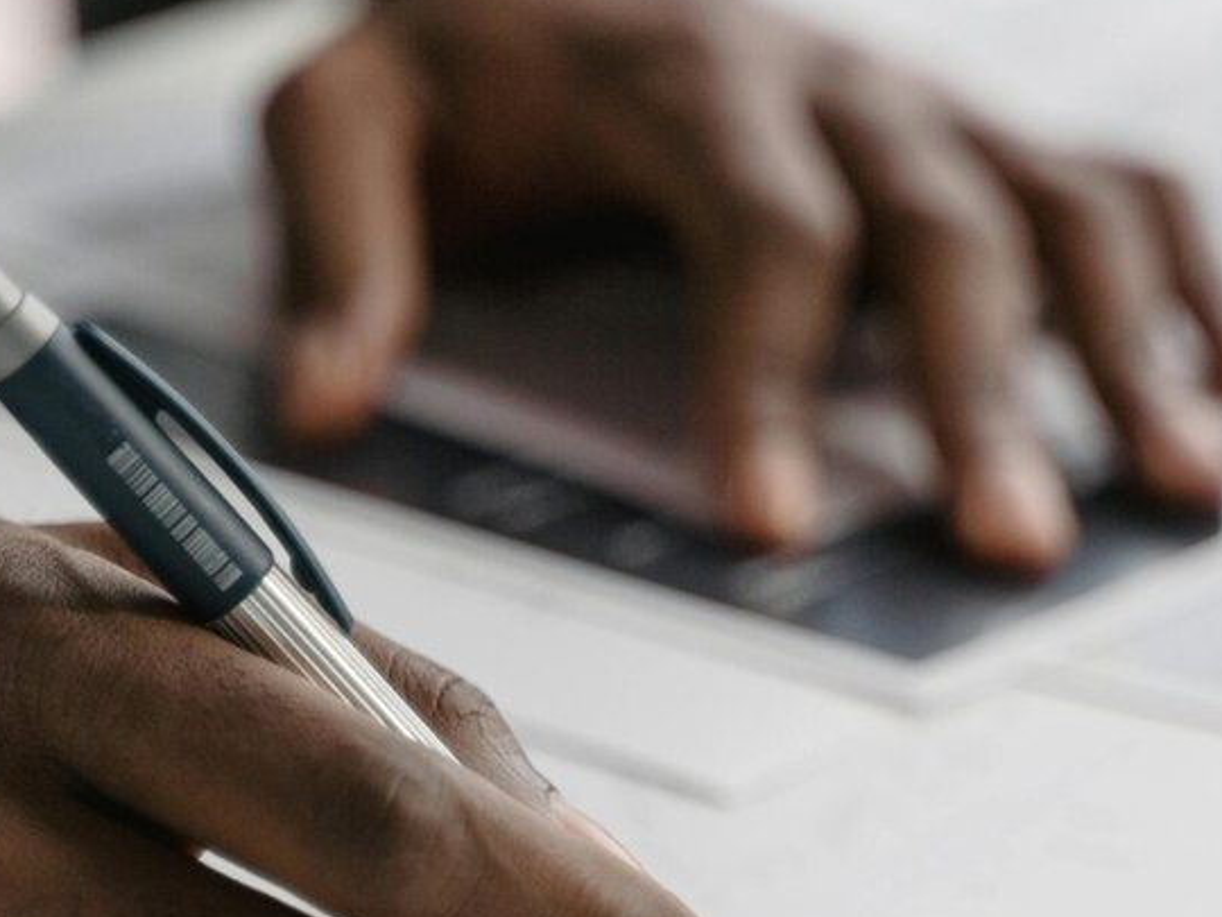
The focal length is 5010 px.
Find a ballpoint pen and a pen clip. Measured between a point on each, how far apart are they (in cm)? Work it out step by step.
Ballpoint pen: at (225, 553), depth ≈ 47.8 cm
Pen clip: at (218, 463), depth ≈ 49.5 cm
Offset in the image plane ≈ 1.1 cm
Depth offset = 49.5 − 47.8 = 1.7 cm
Distance = √(offset in the image plane² + depth offset²) = √(1.1² + 1.7²) = 2.0 cm
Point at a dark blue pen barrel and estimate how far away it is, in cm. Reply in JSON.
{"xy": [134, 476], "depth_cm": 47.8}
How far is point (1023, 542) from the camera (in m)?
0.67
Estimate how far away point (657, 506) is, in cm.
69.0
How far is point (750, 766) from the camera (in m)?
0.61
